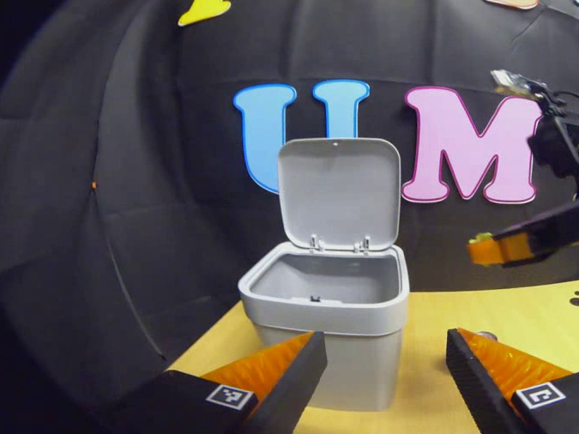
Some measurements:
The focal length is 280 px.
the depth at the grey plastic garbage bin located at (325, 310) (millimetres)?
264 mm from the camera.
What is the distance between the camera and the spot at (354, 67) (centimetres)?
52.7 cm.
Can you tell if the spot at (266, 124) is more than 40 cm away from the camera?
Yes
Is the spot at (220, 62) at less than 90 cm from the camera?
Yes
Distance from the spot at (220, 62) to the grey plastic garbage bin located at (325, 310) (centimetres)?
It's about 71.6 cm.
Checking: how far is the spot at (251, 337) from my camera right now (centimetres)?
61.2 cm or so.
